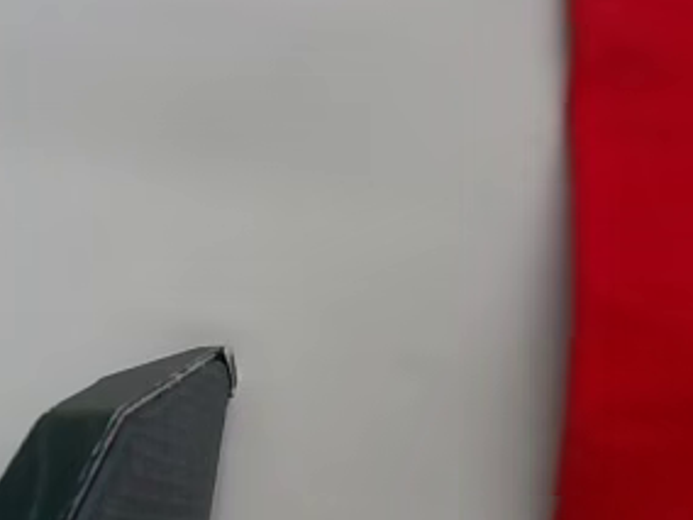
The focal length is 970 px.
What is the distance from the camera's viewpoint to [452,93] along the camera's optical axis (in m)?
0.12

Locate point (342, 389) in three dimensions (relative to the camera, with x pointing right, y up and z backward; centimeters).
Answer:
(0.0, -1.4, -10.5)

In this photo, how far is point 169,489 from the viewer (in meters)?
0.08

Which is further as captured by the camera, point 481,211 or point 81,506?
point 481,211

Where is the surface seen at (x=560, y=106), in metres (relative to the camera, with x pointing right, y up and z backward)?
(0.027, 0.019, -0.121)

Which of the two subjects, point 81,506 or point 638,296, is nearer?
point 81,506

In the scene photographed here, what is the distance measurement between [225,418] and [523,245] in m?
0.04

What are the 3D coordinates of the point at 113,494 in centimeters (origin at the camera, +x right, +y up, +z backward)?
(-1.6, -1.7, -7.0)

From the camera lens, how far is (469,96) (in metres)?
0.12

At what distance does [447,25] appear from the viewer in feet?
0.43

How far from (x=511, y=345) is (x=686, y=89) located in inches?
1.55

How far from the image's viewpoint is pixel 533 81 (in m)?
0.12

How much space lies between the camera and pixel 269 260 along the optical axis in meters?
0.12

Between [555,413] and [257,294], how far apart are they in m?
0.04

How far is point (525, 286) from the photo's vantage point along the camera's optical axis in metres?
0.11

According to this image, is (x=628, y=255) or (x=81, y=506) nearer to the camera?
(x=81, y=506)

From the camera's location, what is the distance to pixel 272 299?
4.42 inches

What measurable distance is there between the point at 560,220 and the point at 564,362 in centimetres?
1.9

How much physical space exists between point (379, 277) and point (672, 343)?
0.03m

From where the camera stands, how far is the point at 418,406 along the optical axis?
10.2 cm

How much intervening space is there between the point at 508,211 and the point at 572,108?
0.051 feet
